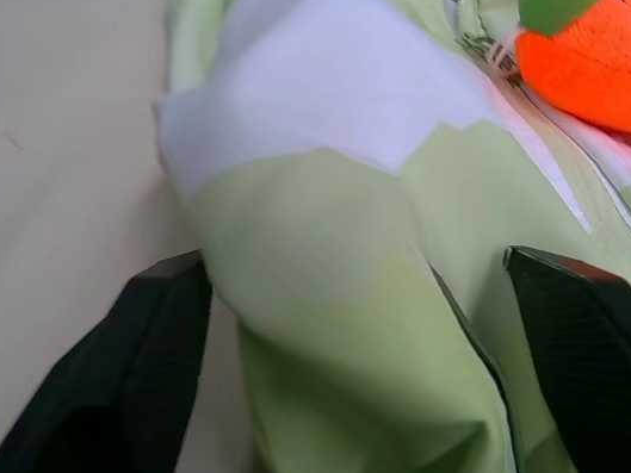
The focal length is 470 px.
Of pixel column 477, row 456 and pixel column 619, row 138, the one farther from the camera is pixel column 619, row 138.
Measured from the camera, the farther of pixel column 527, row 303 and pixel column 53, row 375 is pixel column 527, row 303.
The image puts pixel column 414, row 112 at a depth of 107 millimeters.
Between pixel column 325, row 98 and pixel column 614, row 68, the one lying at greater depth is pixel column 614, row 68.
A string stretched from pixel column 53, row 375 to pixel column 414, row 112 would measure 86 millimeters.
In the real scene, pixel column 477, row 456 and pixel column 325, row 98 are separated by 69 millimeters, point to point.
